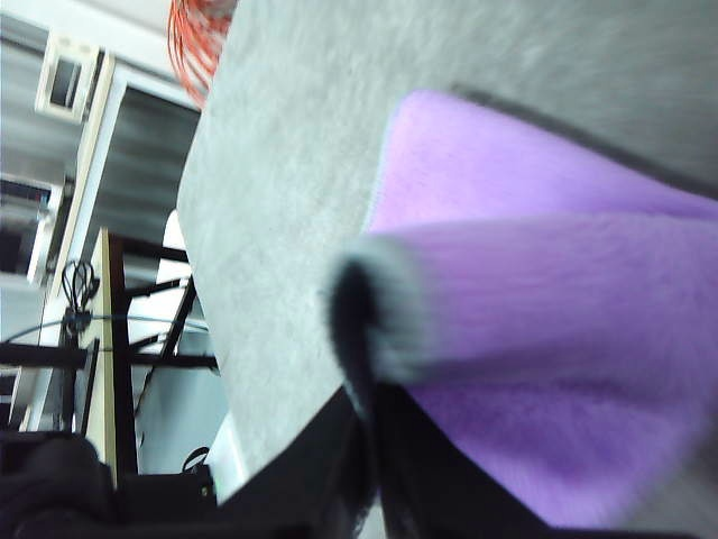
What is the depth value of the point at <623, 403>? 132 millimeters.
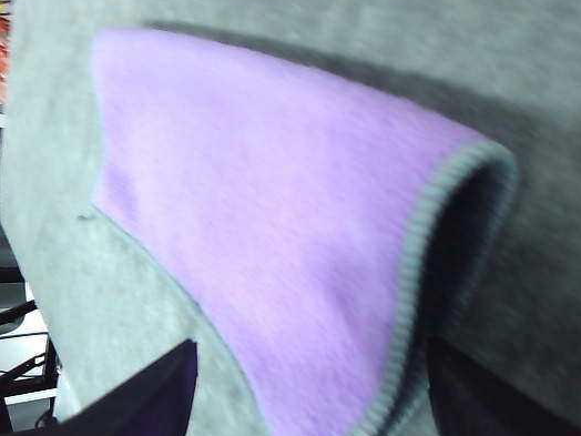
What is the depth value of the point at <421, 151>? 108 millimeters.
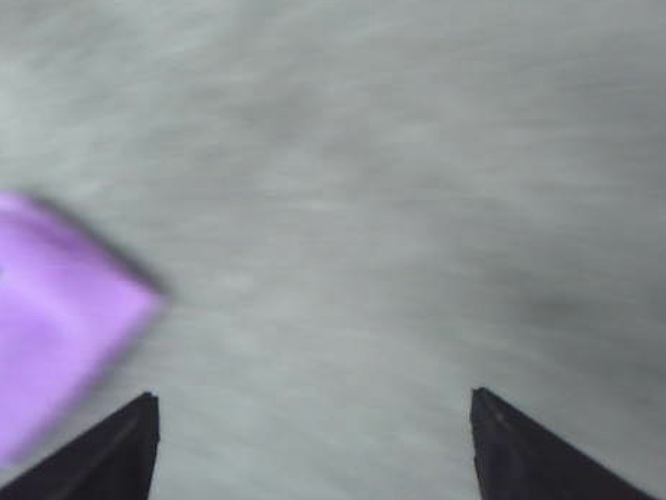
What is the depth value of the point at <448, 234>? 312 millimeters.
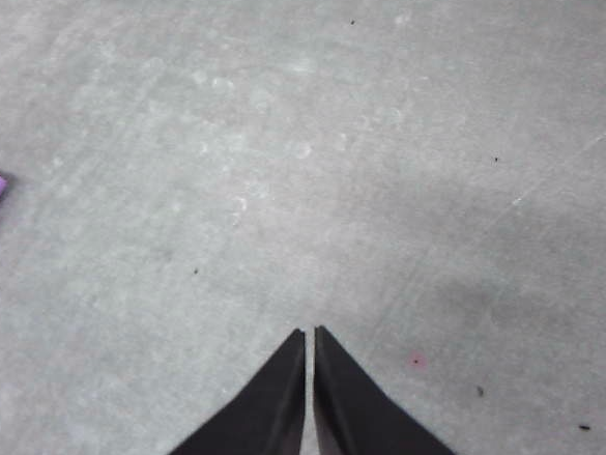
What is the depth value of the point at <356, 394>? 88 millimeters.
